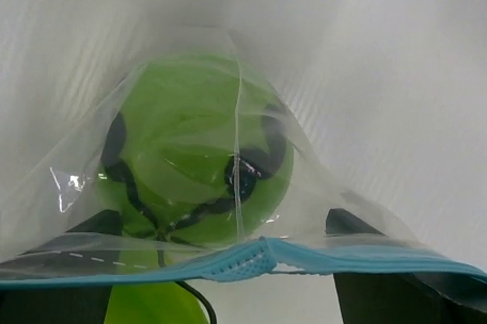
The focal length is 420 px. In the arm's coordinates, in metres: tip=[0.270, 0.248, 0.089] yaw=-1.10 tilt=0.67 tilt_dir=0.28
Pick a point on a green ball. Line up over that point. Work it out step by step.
Green ball: at (172, 161)
Where the gripper would land: (221, 212)
Error right in the image ≈ -0.017 m
Error up in the image ≈ 0.019 m
Image right, in the arm's axes = (cos(yaw), sin(yaw)) = (cos(-1.10), sin(-1.10)) = (0.454, -0.891)
Image up, in the arm's axes = (-sin(yaw), cos(yaw)) = (0.891, 0.454)
Move = error right × image right + error up × image up = -0.017 × (0.454, -0.891) + 0.019 × (0.891, 0.454) = (0.009, 0.024) m
New position = tip + move = (0.270, 0.248) + (0.009, 0.024) = (0.279, 0.272) m
Length of the move = √(0.009² + 0.024²) = 0.026 m
Already lined up (within 0.02 m)? 0.026 ≥ 0.02, so no
